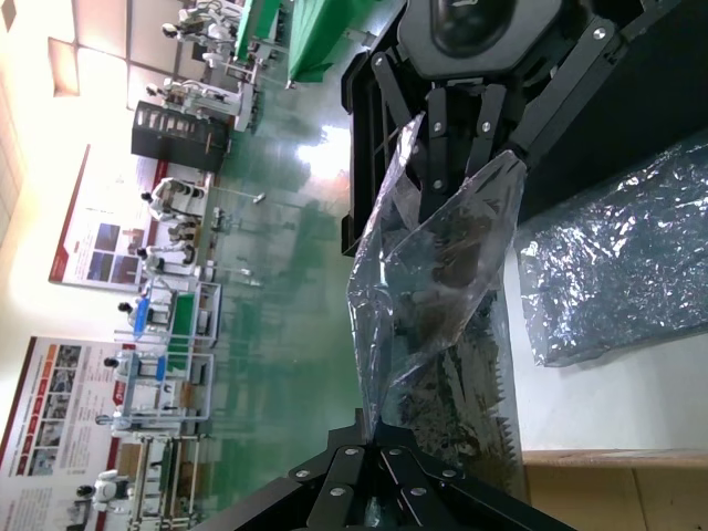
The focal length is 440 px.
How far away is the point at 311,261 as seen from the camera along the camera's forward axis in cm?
362.9

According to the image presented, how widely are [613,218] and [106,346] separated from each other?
7.76m

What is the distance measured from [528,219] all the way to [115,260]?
26.129 feet

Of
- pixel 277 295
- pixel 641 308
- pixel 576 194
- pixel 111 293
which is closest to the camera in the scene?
pixel 641 308

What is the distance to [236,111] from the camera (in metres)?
6.38

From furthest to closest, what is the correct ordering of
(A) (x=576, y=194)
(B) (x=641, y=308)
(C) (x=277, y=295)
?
(C) (x=277, y=295), (A) (x=576, y=194), (B) (x=641, y=308)

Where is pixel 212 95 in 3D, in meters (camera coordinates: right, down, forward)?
(-2.014, -2.447, 6.296)

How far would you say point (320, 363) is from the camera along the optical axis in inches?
123.67

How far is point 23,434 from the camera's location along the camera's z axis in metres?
6.10

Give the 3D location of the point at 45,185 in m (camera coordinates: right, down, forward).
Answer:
(-5.026, -1.289, 7.072)

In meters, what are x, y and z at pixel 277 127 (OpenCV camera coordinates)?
(-0.929, -1.705, 5.447)

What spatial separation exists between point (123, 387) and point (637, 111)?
7.52 m

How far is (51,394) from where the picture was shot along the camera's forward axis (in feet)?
20.89

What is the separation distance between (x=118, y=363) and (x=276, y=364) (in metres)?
3.46

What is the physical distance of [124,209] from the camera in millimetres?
7559

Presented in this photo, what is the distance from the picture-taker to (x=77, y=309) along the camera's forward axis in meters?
6.82

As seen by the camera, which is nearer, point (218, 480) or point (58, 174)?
point (218, 480)

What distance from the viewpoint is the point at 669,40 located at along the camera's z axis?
27.9 cm

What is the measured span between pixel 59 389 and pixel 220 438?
2.90 metres

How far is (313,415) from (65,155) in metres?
6.90

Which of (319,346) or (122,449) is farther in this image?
(122,449)

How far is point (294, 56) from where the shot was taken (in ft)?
6.09

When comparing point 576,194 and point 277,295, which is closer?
point 576,194
